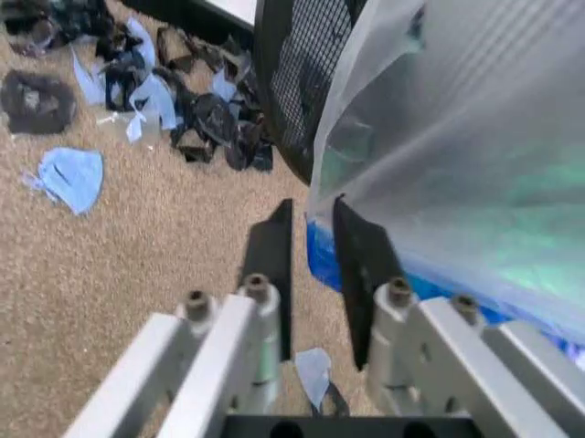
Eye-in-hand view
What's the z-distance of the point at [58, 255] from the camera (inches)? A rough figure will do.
11 inches
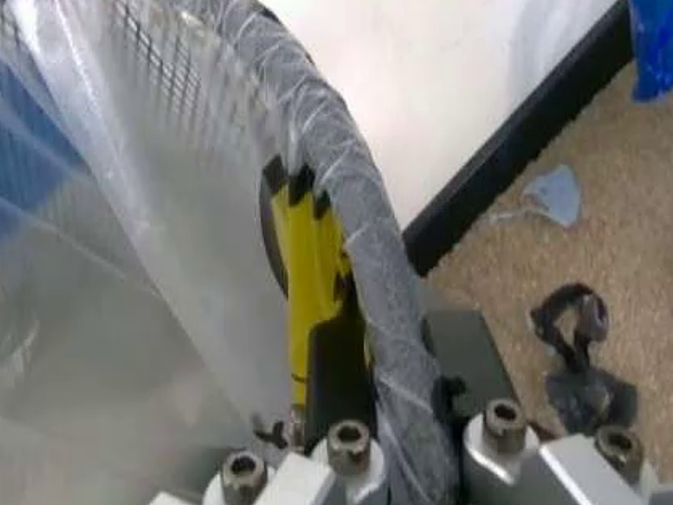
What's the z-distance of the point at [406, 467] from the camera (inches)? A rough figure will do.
4 inches
